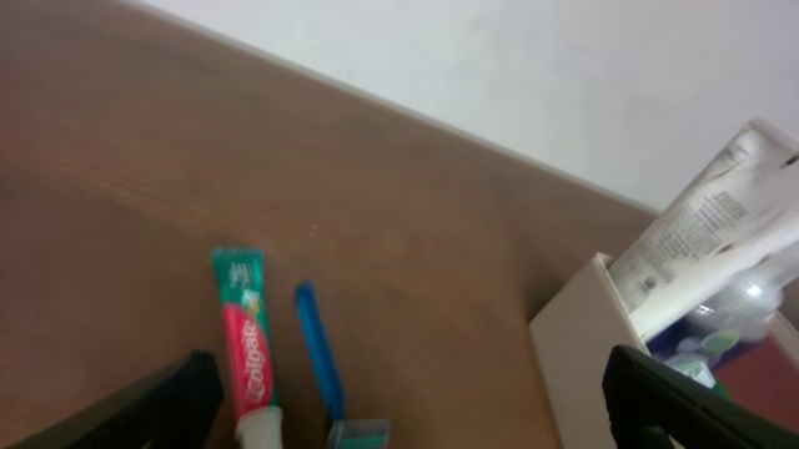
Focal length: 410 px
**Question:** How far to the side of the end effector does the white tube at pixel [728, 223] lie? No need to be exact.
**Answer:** Right: 18 cm

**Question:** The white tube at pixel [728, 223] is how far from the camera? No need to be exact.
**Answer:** 23 cm

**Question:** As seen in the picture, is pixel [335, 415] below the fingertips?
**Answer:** Yes

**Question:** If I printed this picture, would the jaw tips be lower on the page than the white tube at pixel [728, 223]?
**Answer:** Yes

